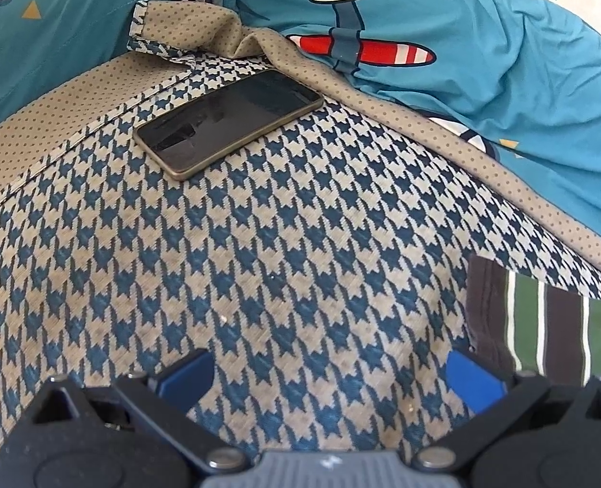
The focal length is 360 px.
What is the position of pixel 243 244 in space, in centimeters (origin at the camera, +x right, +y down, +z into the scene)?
(-3.7, 0.0, 23.0)

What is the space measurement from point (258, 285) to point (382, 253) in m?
0.086

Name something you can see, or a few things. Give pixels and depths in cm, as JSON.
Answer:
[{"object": "houndstooth mat", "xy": [227, 250], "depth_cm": 22.5}]

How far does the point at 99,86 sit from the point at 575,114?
18.19 inches

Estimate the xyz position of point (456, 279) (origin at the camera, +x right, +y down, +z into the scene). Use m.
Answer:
(0.108, 0.024, 0.231)

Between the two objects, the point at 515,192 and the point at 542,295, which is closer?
the point at 542,295

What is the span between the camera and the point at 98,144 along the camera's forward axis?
0.861 feet

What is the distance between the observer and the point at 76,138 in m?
0.259

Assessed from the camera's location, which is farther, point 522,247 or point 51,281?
point 522,247

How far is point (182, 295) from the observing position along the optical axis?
20.7 cm

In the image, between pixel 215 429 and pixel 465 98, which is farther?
pixel 465 98

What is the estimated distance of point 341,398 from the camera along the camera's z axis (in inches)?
7.12

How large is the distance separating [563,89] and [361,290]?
0.262m

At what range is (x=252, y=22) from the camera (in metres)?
0.386

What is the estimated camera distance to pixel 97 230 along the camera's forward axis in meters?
0.219

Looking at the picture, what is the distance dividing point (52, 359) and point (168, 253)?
4.03 inches

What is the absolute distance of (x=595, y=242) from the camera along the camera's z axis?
0.827ft

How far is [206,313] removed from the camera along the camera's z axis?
202 millimetres
